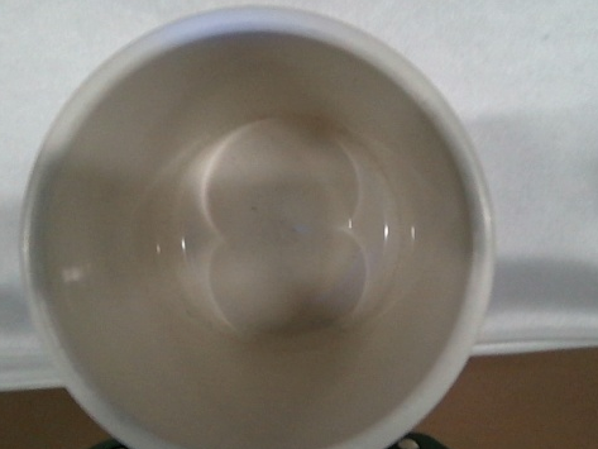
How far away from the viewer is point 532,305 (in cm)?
23.9

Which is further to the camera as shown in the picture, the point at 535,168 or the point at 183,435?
the point at 535,168

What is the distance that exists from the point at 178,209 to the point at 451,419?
0.187 meters

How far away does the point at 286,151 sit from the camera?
0.176 meters

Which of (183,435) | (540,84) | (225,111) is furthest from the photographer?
(540,84)

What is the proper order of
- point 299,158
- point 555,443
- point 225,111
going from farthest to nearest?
point 555,443 > point 299,158 > point 225,111

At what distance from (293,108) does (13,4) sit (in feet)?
0.575

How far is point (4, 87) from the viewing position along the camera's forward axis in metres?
0.245

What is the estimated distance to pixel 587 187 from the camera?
23.7 cm

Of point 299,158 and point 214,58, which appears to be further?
point 299,158

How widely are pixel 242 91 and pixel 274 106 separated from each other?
0.019 m

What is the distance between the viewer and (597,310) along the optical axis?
0.775 feet

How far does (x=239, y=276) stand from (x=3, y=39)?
17.8 cm

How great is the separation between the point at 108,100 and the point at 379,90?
7.6 centimetres

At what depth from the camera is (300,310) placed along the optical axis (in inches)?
7.15

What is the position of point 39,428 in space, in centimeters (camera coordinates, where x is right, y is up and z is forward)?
(-14.1, -11.1, 26.7)

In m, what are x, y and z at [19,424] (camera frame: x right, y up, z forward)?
(-0.152, -0.109, 0.267)

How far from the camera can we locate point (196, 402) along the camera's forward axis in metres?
0.122

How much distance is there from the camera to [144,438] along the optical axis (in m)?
0.099

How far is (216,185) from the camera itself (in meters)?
0.177

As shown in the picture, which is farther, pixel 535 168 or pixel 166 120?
pixel 535 168

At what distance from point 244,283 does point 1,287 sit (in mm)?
150

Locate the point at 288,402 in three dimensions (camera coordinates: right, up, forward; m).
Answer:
(-0.003, -0.048, 0.132)
